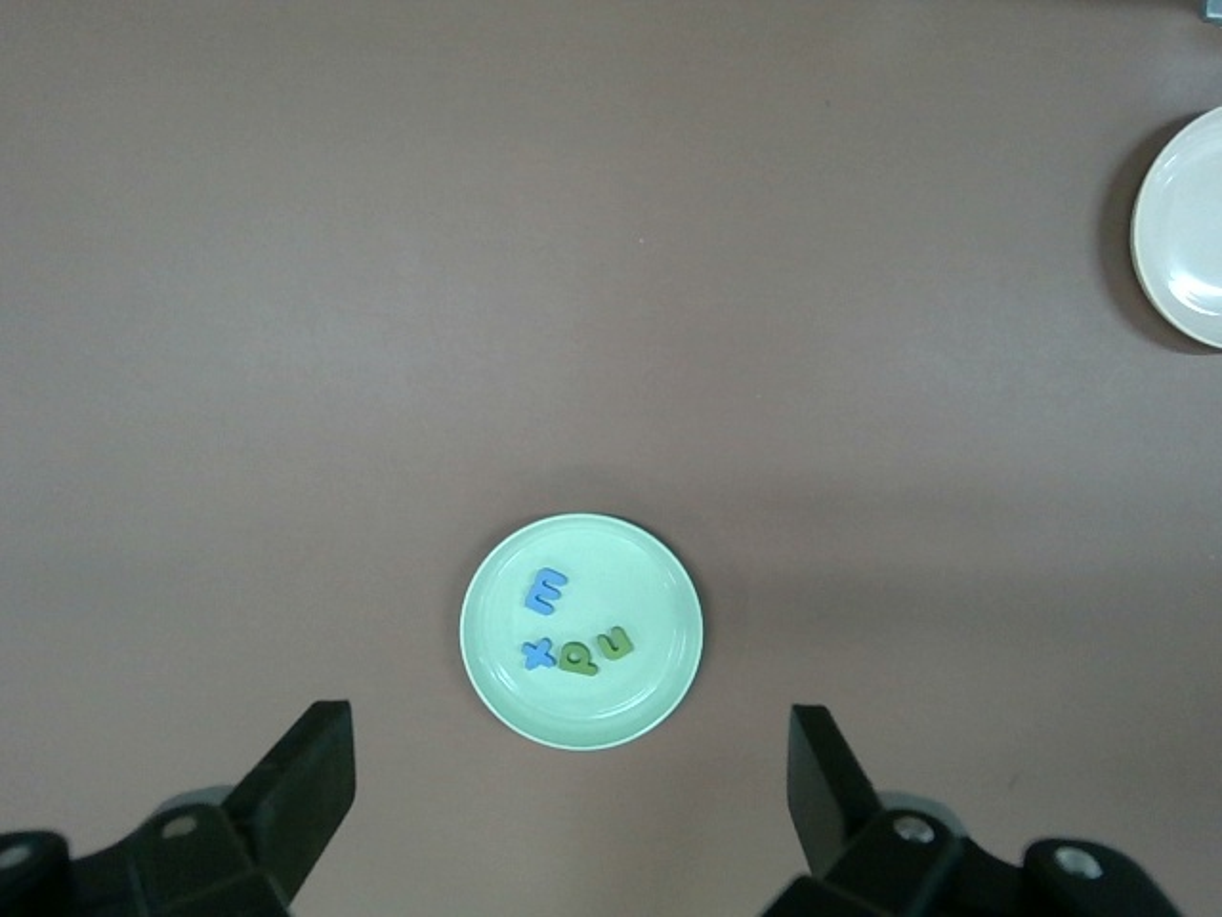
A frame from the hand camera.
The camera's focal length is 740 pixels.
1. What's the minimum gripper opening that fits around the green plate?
8 in.
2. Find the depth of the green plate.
25 in.
